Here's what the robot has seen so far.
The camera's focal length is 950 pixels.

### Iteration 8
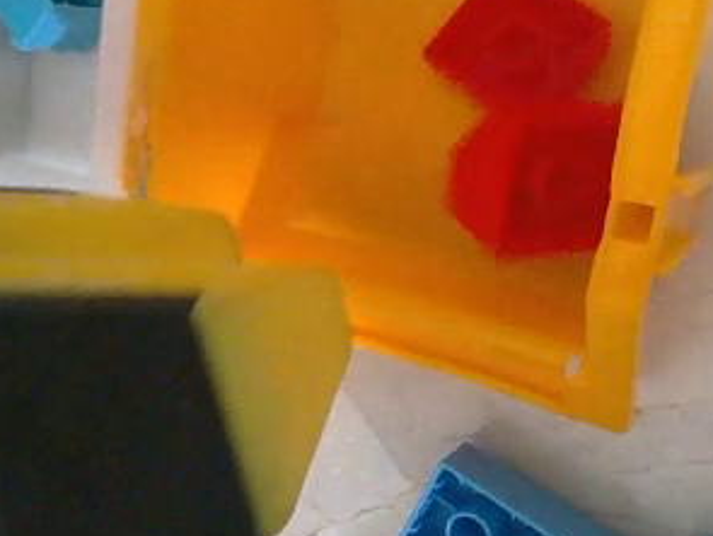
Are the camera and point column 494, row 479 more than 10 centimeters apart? Yep
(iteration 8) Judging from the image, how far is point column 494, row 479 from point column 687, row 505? 5 centimeters

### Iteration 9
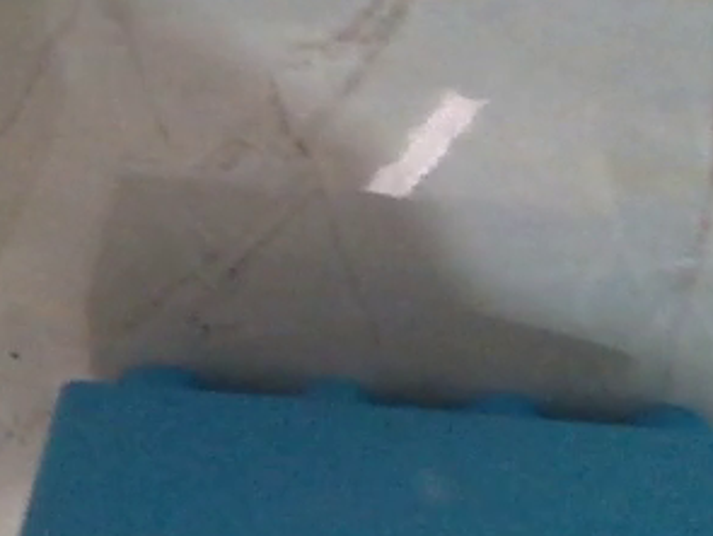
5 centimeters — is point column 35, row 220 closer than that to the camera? Nope
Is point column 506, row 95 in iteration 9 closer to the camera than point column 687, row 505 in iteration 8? Yep
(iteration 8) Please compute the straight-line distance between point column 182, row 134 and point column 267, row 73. 4 centimeters

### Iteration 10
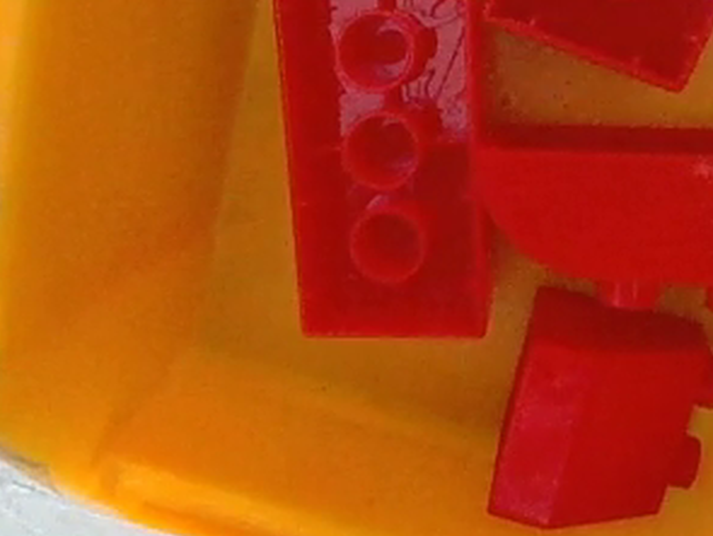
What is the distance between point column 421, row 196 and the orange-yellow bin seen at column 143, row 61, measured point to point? 5 centimeters
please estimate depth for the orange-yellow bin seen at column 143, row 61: 14 centimeters
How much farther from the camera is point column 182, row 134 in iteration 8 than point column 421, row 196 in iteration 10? 8 centimeters
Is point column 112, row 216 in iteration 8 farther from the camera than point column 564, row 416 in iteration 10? Yep

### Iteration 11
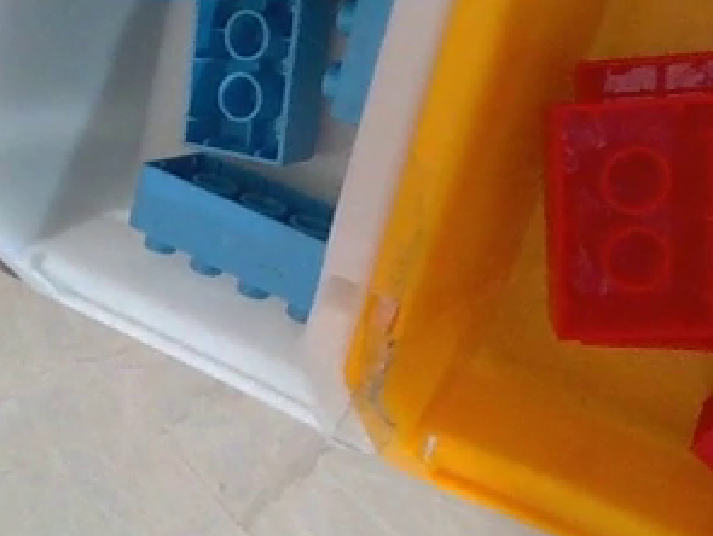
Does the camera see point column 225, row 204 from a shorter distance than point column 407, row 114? Nope
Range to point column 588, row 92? 21 centimeters
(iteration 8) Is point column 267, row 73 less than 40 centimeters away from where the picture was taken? Yep
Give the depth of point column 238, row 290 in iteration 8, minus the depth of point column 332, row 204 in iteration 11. -15 centimeters
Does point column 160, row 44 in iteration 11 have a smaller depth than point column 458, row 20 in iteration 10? Nope
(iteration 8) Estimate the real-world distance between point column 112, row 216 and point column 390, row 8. 12 centimeters
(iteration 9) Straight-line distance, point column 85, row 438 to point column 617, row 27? 5 centimeters
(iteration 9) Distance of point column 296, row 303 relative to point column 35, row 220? 2 centimeters
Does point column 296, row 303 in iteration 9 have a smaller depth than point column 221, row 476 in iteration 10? Yep
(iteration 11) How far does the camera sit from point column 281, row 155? 25 centimeters
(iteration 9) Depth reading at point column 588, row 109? 7 centimeters
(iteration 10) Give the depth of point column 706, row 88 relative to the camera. 17 centimeters
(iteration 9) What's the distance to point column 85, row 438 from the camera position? 8 centimeters
